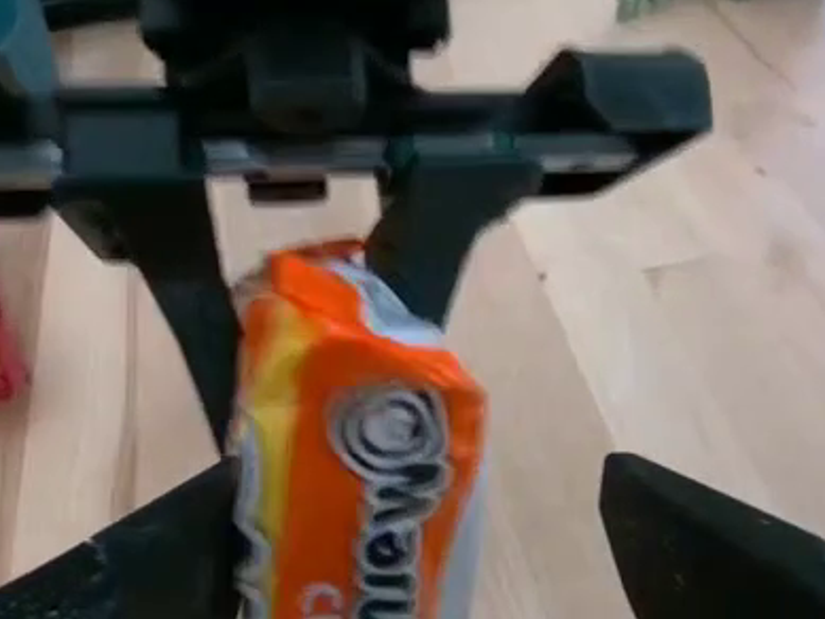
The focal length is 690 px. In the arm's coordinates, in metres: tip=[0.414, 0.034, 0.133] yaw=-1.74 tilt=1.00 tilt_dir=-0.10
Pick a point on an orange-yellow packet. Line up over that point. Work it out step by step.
Orange-yellow packet: pixel (359, 425)
Spot straight below the gripper: (426, 482)
Gap right in the image ≈ -0.008 m
Gap up in the image ≈ -0.005 m (measured in the arm's xy plane; from this camera angle, the point appears above the landing spot)
Image right, in the arm's axes = (cos(yaw), sin(yaw)) = (cos(-1.74), sin(-1.74)) = (-0.168, -0.986)
Image up, in the arm's axes = (-sin(yaw), cos(yaw)) = (0.986, -0.168)
Move = gap right × image right + gap up × image up = -0.008 × (-0.168, -0.986) + (-0.005) × (0.986, -0.168) = (-0.004, 0.009) m
New position = tip + move = (0.414, 0.034) + (-0.004, 0.009) = (0.410, 0.043) m
Distance to move = √((-0.004)² + 0.009²) = 0.010 m
Lined up to begin with (within 0.02 m)? 0.010 < 0.02, so yes
